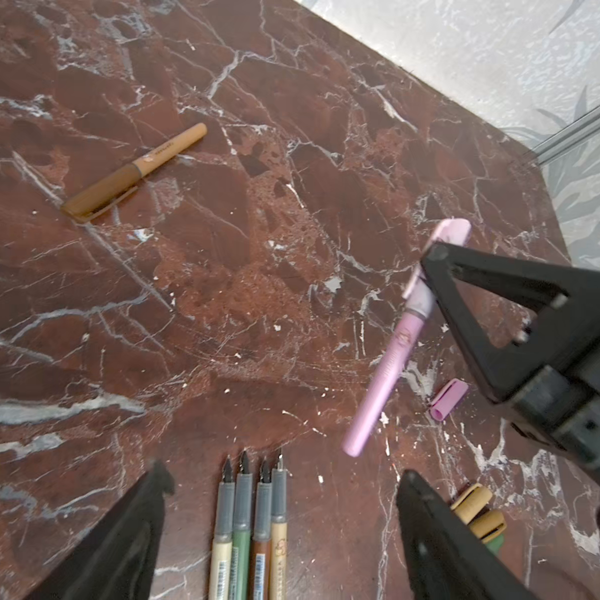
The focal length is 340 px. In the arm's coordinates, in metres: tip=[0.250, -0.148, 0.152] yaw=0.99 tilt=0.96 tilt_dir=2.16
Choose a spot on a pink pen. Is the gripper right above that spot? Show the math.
Pink pen: at (383, 374)
Going straight down, the gripper lands at: (164, 468)
Offset right in the image ≈ 0.094 m
Offset up in the image ≈ 0.046 m
Image right, in the arm's axes = (cos(yaw), sin(yaw)) = (cos(0.99), sin(0.99)) = (0.549, 0.836)
Image up, in the arm's axes = (-sin(yaw), cos(yaw)) = (-0.836, 0.549)
Move = offset right × image right + offset up × image up = 0.094 × (0.549, 0.836) + 0.046 × (-0.836, 0.549) = (0.013, 0.104) m
Goal = tip + move = (0.250, -0.148) + (0.013, 0.104) = (0.263, -0.044) m
Length of the move = √(0.013² + 0.104²) = 0.105 m
Lined up (within 0.02 m)? 0.105 ≥ 0.02, so no
